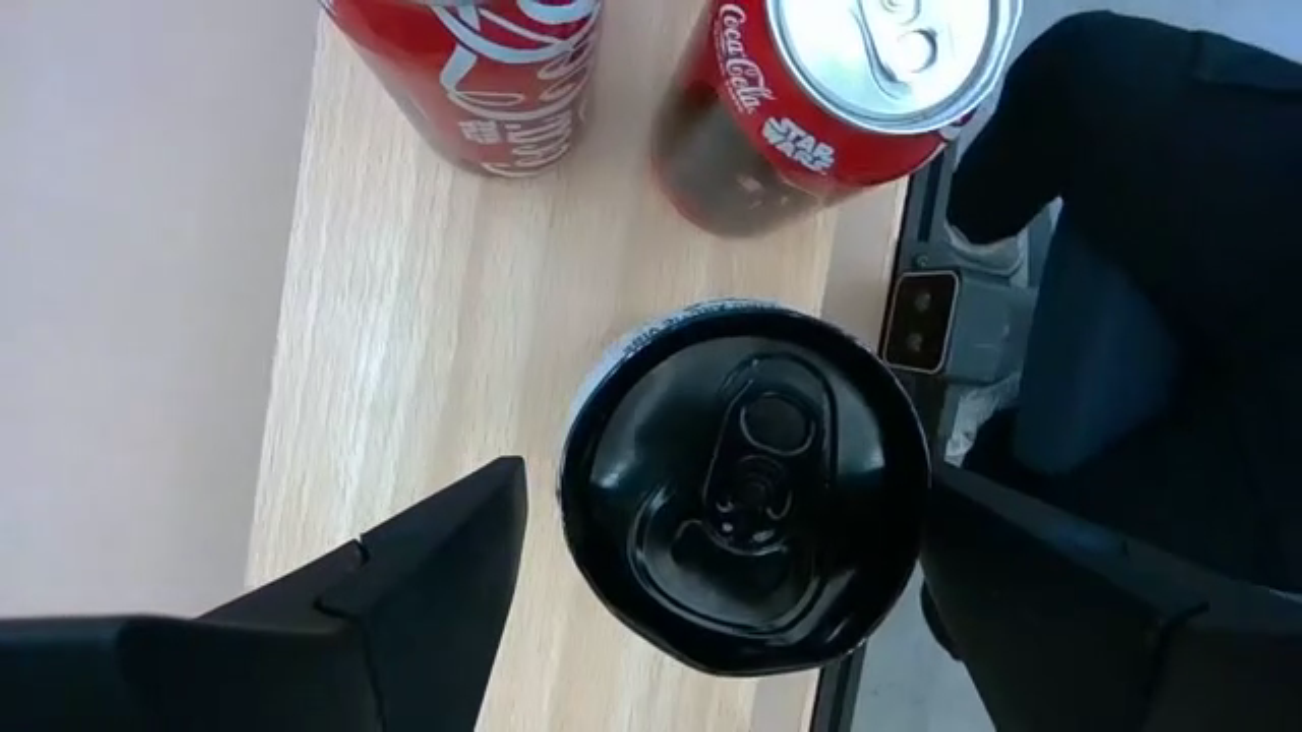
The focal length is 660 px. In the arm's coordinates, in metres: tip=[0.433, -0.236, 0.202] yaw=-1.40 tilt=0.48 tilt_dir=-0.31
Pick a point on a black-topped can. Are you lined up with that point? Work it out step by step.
Black-topped can: at (743, 484)
Where the gripper would land: (717, 488)
Offset right in the picture ≈ -0.002 m
Offset up in the picture ≈ 0.002 m
Picture right, in the arm's axes = (cos(yaw), sin(yaw)) = (cos(-1.40), sin(-1.40)) = (0.170, -0.985)
Picture up, in the arm's axes = (-sin(yaw), cos(yaw)) = (0.985, 0.170)
Move = offset right × picture right + offset up × picture up = -0.002 × (0.170, -0.985) + 0.002 × (0.985, 0.170) = (0.002, 0.002) m
Goal = tip + move = (0.433, -0.236) + (0.002, 0.002) = (0.435, -0.234) m
Length of the move = √(0.002² + 0.002²) = 0.003 m
Lined up (within 0.02 m)? 0.003 < 0.02, so yes
